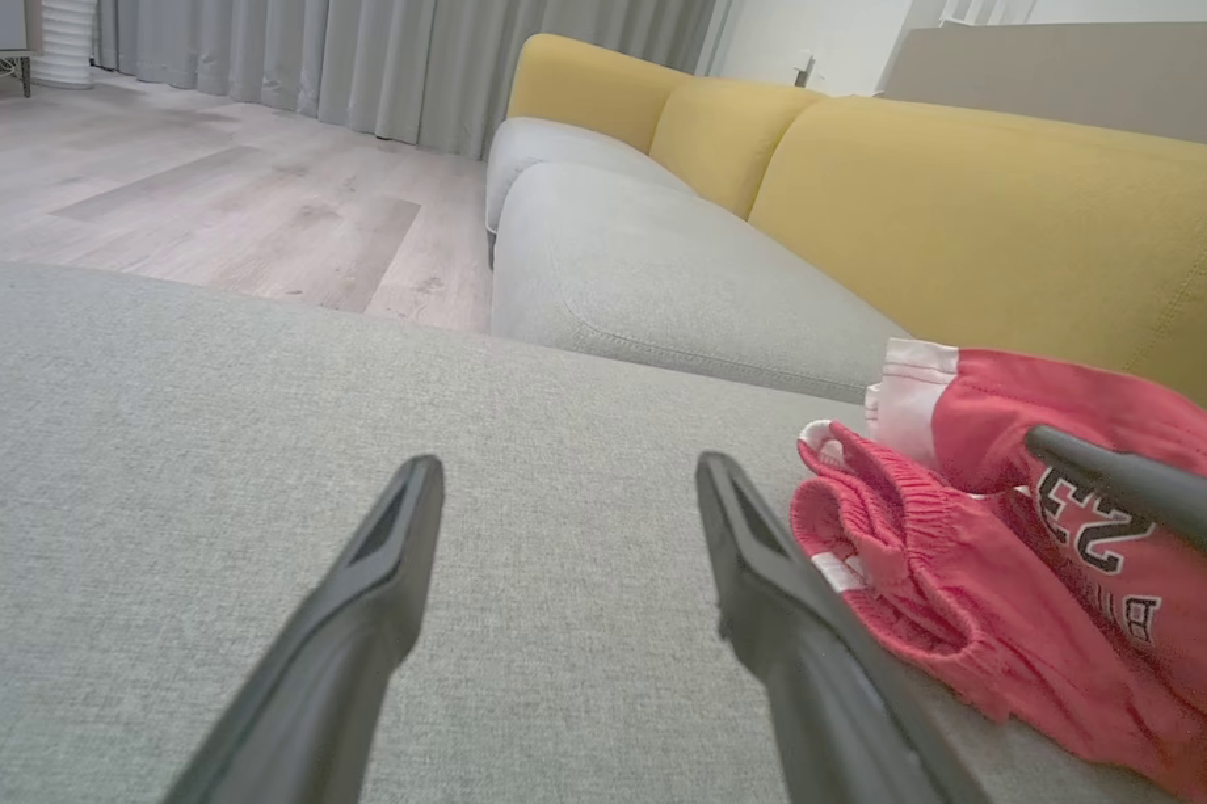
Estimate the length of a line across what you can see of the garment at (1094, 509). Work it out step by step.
True size ≈ 12.7 cm
Edge pixels: (1012, 714), (1146, 381)
Apparent size = √((1146 - 1012)² + (714 - 381)²) = 359 px
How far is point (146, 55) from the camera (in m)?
3.072
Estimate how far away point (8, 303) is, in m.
0.330
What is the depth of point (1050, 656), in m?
0.209
